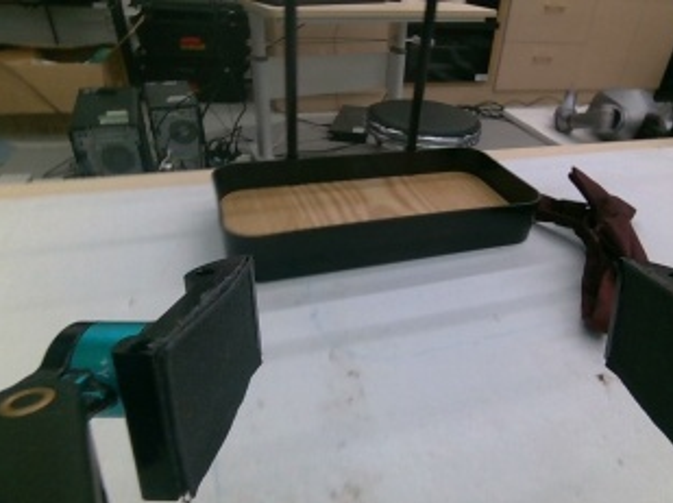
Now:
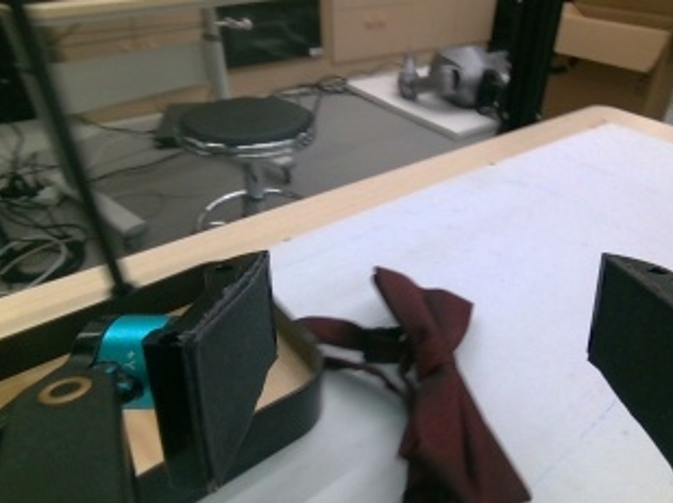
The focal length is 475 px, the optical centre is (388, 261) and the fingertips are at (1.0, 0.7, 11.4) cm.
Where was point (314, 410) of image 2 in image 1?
[522, 234]
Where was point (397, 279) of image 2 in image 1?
[587, 177]
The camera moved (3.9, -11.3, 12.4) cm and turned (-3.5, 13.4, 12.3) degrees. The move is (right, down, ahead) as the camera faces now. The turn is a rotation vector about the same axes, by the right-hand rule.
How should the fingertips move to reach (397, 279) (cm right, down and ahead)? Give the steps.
Same point in image 1: (587, 177)
Lens distortion: small
With the camera's turn undone = (587, 177) rotated by (3.5, -13.4, -12.3) degrees = (445, 126)
Disparity in y = 126 - 279 = -153 px
Pixels from centre = 126 - 261 = -135 px
Depth = (focal length × move down - pixels from centre × move ahead) / disparity = (475 × (-11.3) - (-135) × 12.4) / (-153) = (-5367.5 - (-1674)) / (-153) = -3693.5 / (-153) = 24.1 cm
Right of the camera = (x - centre x) × depth / focal length = (397 - 388) × 24.1 / 475 = 0.5 cm
Down from the camera = (y - centre y) × depth / focal length = (279 - 261) × 24.1 / 475 = 0.9 cm
From the fingertips = (right, down, depth) - fingertips = (0.5, 0.9, 24.1) - (1.0, 0.7, 11.4) = (-0.5, 0.2, 12.7) cm
Between the fingers? no
